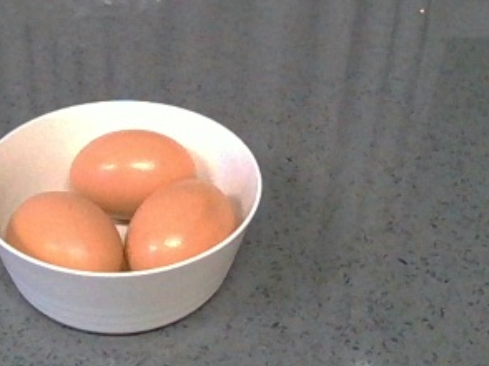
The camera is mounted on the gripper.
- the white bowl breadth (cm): 11.4
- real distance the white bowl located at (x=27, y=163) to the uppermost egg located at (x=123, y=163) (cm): 4.4
